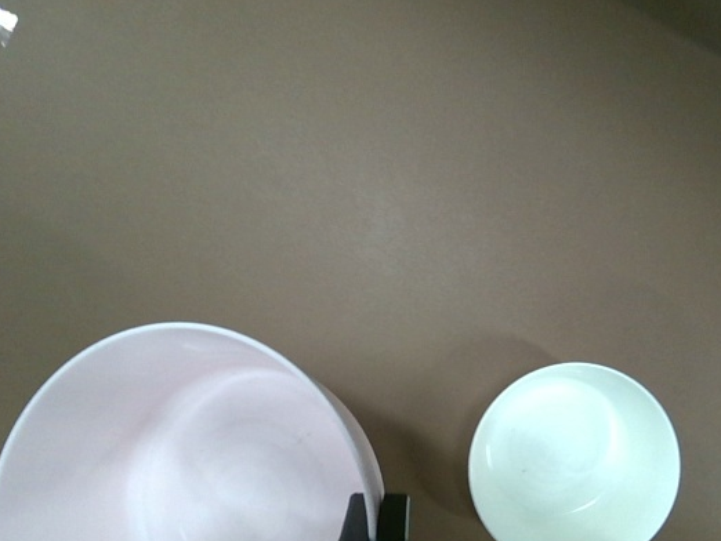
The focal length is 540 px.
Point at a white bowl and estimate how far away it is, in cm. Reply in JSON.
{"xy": [575, 458], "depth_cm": 33.9}
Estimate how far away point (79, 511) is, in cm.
16.7
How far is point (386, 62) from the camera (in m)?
0.34
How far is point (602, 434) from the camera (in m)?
0.34
